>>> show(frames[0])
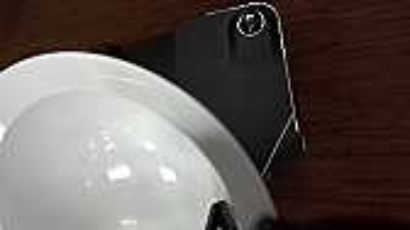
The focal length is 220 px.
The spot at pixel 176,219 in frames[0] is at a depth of 5.3 in.
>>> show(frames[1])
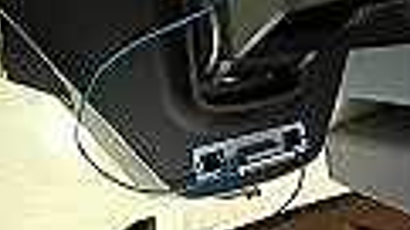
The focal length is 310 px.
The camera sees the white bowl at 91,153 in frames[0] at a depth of 5.8 in.
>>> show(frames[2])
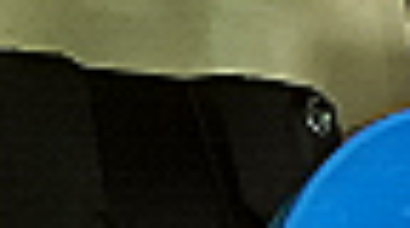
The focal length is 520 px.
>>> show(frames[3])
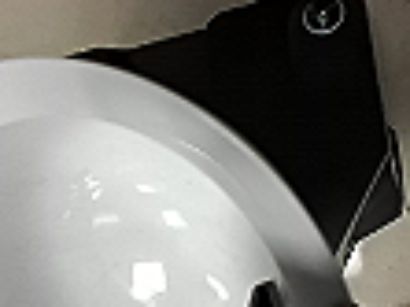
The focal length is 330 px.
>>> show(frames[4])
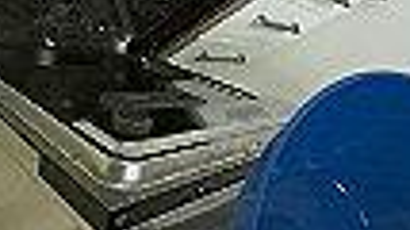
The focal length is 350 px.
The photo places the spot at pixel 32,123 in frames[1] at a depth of 26.4 in.
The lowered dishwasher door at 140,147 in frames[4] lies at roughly 16.0 in from the camera.
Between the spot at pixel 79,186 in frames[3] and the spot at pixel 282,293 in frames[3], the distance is 4.4 in.
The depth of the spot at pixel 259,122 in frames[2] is 28.5 in.
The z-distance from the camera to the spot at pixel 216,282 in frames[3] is 6.6 in.
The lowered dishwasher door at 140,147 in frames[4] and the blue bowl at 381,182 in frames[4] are 10.0 in apart.
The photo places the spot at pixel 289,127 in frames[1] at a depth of 21.4 in.
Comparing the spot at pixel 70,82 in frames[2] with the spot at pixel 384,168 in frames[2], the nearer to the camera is the spot at pixel 384,168 in frames[2].
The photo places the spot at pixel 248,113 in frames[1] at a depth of 19.7 in.
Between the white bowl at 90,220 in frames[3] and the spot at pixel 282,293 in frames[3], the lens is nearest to the spot at pixel 282,293 in frames[3].
